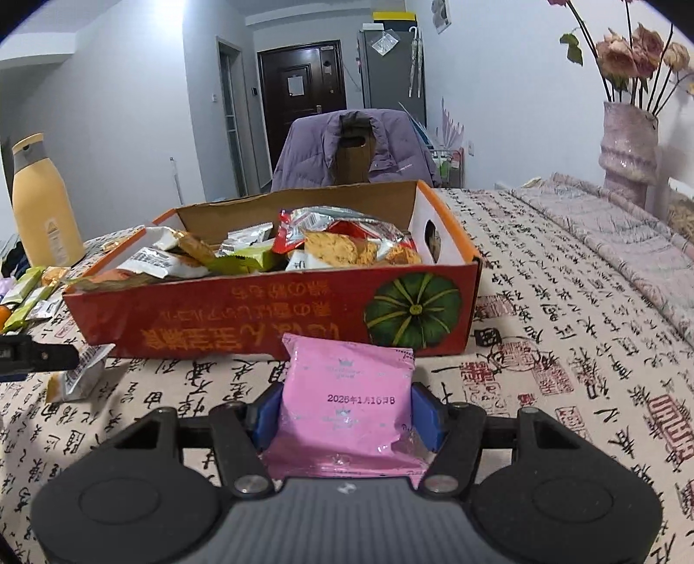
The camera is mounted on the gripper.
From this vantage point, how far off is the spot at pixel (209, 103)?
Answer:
Looks like 236 centimeters.
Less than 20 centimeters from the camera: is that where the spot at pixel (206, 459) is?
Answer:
yes
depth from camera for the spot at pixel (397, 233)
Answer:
It's roughly 30 centimeters from the lens.
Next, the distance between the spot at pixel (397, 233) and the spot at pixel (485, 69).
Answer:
Estimated: 153 centimeters.
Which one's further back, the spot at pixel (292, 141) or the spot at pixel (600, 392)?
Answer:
The spot at pixel (292, 141) is more distant.
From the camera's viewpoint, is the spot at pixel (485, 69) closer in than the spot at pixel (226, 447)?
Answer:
no
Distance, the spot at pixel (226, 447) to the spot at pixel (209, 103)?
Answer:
330 centimeters or so.
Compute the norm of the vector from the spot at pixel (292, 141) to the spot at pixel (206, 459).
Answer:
115 centimeters
